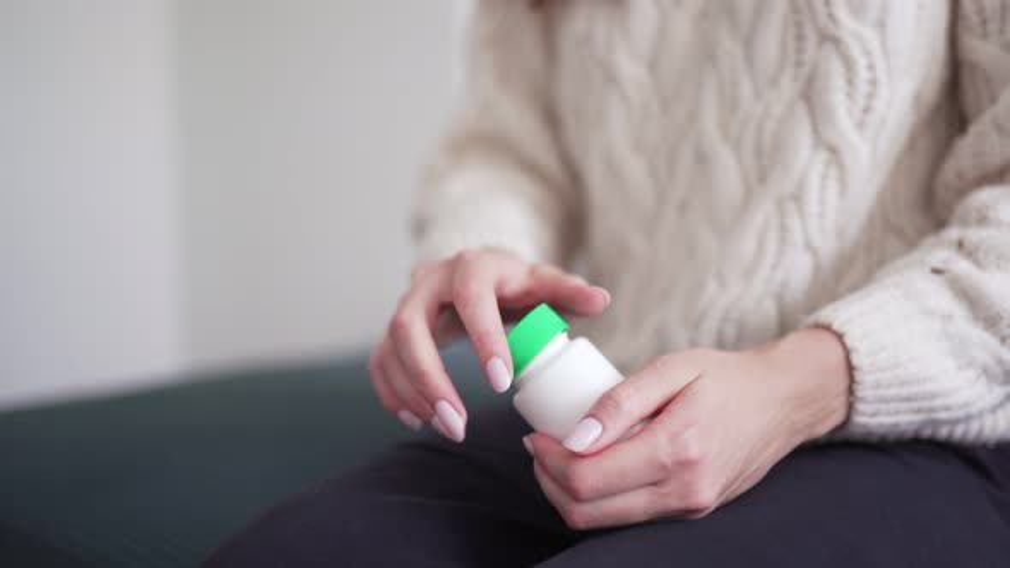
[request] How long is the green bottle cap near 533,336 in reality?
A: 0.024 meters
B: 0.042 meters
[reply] B
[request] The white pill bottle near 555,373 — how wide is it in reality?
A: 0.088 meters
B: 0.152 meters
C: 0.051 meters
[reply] C
